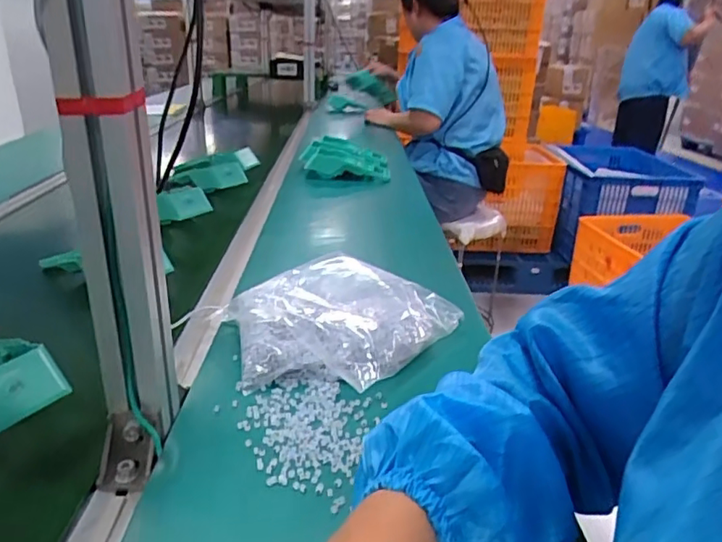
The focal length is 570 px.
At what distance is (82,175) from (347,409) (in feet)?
0.913

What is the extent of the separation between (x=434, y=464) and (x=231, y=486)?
0.187 m

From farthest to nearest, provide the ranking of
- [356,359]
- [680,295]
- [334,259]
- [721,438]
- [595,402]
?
[334,259] → [356,359] → [595,402] → [680,295] → [721,438]

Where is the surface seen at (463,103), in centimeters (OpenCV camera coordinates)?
(31.8, -51.7, 175.9)

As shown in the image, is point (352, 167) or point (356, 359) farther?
point (352, 167)

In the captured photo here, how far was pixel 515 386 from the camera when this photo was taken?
330 mm

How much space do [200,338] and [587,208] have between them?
197.9cm

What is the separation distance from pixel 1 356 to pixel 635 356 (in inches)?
20.23

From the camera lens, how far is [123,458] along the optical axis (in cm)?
42.1

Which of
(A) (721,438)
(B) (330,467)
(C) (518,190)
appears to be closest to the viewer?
(A) (721,438)

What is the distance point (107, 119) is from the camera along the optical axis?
340mm

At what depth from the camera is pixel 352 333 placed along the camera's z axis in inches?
21.56

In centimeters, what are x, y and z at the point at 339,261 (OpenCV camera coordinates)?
(-2.5, -1.1, 64.0)

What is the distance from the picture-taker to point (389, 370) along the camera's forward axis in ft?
1.744

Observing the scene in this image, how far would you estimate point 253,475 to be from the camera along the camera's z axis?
0.414 metres

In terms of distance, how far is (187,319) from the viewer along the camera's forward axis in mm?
635

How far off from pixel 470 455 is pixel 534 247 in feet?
7.671

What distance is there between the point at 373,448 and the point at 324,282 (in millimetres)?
313

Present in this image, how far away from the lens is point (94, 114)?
1.113ft

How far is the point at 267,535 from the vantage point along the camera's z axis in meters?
0.372

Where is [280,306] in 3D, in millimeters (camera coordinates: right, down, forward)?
(-80, 35, 569)

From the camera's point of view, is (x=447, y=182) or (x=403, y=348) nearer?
(x=403, y=348)

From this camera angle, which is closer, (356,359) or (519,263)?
(356,359)
